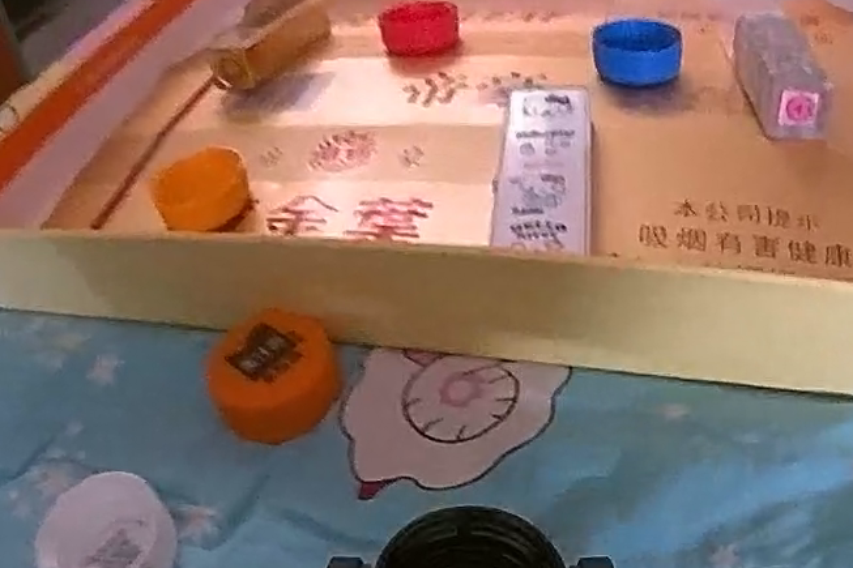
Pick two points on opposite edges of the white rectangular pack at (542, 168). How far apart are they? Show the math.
Actual span ≈ 2.4 cm
Edge pixels: (499, 166), (589, 172)
Span in the image = √((589 - 499)² + (172 - 166)²) = 90 px
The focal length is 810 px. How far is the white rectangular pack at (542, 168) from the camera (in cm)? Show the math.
Distance from the camera = focal length · actual span / span in the image = 810 · 2.4 / 90 = 21.6 cm
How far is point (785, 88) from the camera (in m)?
0.21
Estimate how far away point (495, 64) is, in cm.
27.1
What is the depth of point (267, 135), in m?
0.26
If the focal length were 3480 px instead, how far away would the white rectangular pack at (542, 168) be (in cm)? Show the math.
Distance from the camera = focal length · actual span / span in the image = 3480 · 2.4 / 90 = 92.8 cm
